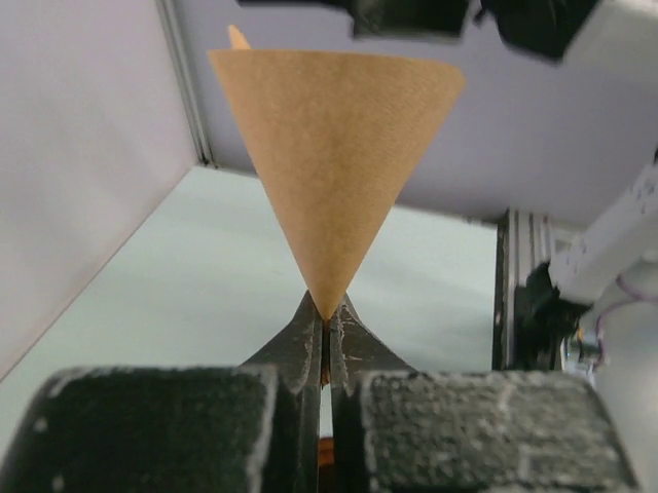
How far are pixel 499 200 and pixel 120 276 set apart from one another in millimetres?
773

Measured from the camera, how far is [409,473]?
3.0cm

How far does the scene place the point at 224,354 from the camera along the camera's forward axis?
631mm

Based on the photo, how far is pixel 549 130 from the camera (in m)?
0.725

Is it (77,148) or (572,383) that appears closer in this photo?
(572,383)

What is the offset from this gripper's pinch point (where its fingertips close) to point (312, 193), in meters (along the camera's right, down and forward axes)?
(-0.003, -0.031, -0.057)

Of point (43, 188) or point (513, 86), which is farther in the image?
point (513, 86)

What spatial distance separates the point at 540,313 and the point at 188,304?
563mm

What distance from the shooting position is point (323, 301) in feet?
0.383

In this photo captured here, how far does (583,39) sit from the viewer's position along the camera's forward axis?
0.296 m

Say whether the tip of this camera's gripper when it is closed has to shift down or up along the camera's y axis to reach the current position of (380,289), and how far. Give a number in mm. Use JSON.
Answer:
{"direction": "down", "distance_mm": 54}

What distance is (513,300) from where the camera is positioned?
70.9 centimetres

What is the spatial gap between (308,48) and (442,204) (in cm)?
43.4

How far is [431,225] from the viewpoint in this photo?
0.840m

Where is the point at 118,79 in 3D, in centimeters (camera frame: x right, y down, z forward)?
(-37.4, -29.7, 69.5)

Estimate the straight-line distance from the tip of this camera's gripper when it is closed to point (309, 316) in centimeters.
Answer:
3.7

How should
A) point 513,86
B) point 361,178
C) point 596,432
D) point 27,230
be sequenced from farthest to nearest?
point 513,86 → point 27,230 → point 361,178 → point 596,432

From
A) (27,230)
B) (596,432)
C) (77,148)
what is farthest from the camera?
(77,148)

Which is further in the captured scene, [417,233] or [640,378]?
[417,233]

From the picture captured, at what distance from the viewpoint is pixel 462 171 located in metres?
0.836

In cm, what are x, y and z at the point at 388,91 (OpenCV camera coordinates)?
(1.1, -3.1, 7.9)

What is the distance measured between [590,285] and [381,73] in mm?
553

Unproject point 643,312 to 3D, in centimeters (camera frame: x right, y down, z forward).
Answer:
(54.7, 11.1, 70.0)

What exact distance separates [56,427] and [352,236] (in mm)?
77

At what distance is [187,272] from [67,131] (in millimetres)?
294

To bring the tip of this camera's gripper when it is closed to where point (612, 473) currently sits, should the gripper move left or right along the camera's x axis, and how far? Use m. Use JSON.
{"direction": "right", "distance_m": 0.023}

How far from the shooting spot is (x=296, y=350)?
0.292ft
